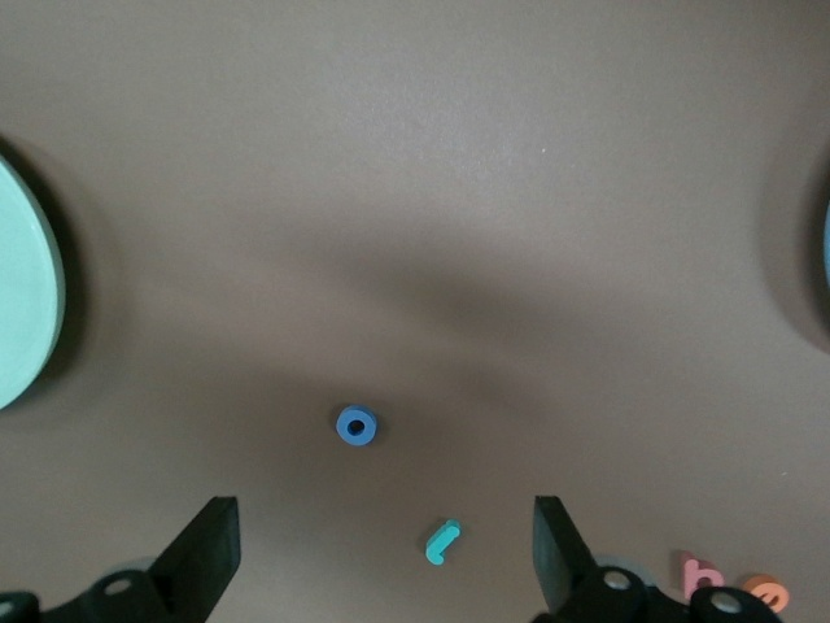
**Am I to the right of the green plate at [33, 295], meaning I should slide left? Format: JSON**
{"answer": true}

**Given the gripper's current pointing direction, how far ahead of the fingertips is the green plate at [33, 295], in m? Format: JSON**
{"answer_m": 0.152}

